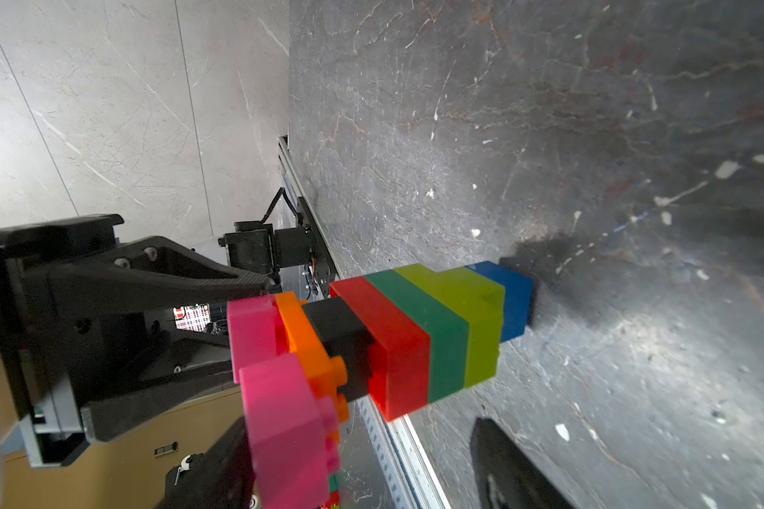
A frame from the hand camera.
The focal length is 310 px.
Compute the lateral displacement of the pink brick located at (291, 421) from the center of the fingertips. 0.9 in left.
